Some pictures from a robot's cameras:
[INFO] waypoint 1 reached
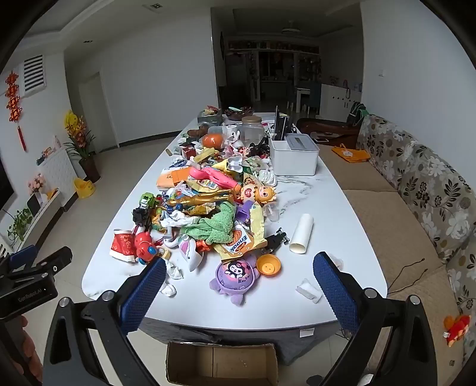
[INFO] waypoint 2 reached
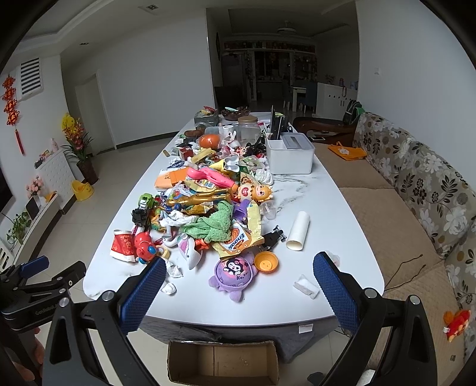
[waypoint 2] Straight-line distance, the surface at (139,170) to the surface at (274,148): 94.1 in.
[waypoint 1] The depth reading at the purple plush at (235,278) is 12.2 in.
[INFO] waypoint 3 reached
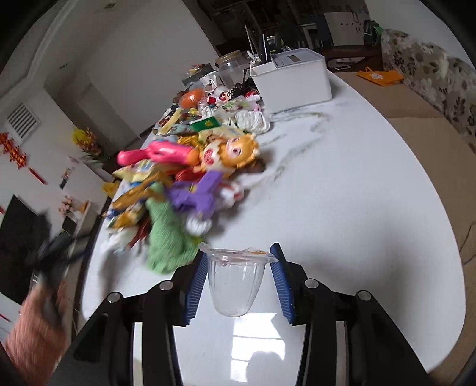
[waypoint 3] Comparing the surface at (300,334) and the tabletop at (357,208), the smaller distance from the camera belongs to the surface at (300,334).
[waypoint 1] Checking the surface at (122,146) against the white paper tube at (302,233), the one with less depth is the white paper tube at (302,233).
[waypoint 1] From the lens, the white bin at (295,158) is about 23.5 in away.
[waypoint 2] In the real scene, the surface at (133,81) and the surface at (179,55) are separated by 40.6 in, point to point.
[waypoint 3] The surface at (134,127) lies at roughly 129.2 in from the camera.
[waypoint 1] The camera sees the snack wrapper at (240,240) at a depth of 14.8 in.
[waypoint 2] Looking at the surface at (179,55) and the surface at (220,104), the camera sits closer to the surface at (179,55).
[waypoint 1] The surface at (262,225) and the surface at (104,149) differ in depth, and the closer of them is the surface at (262,225).
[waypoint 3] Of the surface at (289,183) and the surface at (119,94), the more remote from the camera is the surface at (119,94).
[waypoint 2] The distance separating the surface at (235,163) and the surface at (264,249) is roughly 10.2 in.
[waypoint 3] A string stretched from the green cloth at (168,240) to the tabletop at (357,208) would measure 9.3 in.
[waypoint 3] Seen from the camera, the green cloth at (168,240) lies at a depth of 8.4 in.
